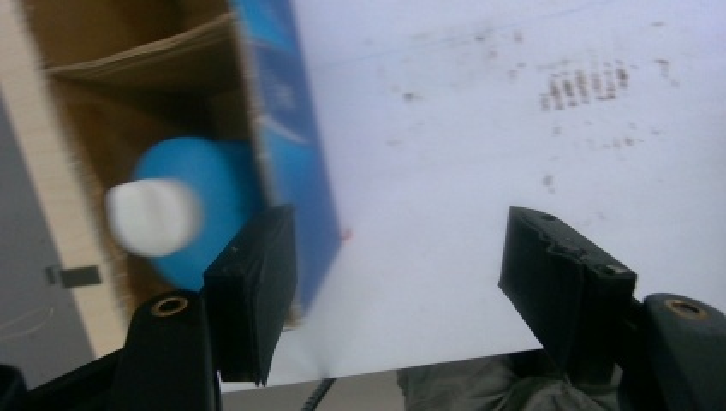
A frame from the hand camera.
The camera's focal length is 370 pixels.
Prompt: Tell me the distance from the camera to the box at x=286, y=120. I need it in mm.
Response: 224

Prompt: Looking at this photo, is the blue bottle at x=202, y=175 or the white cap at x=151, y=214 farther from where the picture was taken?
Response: blue bottle

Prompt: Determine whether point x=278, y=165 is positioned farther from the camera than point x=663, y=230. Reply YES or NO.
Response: NO

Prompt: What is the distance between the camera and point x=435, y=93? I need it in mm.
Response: 323

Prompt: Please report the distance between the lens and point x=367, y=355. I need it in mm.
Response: 372

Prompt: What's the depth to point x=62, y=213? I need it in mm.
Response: 380

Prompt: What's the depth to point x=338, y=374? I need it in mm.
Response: 379

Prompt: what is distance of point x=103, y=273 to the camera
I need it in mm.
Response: 390

